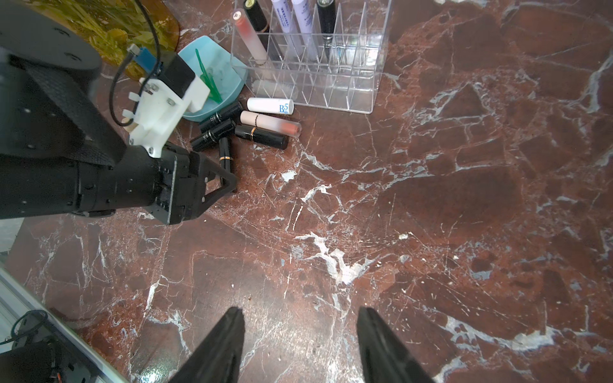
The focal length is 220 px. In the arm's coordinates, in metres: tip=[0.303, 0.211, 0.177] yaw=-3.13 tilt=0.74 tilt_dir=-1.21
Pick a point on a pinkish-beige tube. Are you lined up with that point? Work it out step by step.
Pinkish-beige tube: at (290, 128)
Spot straight below the gripper: (343, 271)
Error right in the image: about -0.062 m
Error up in the image: about 0.171 m
Image right, in the arm's axes = (cos(yaw), sin(yaw)) = (cos(-3.13), sin(-3.13)) = (-1.000, -0.012)
Image up, in the arm's axes = (-sin(yaw), cos(yaw)) = (0.012, -1.000)
Move = error right * image right + error up * image up = -0.062 * (-1.000, -0.012) + 0.171 * (0.012, -1.000) = (0.064, -0.170) m
New position = tip + move = (0.303, 0.211) + (0.064, -0.170) = (0.367, 0.041) m
Distance to move = sqrt(0.064^2 + (-0.170)^2) = 0.182 m
Lined up (within 0.02 m)? 0.182 >= 0.02, so no
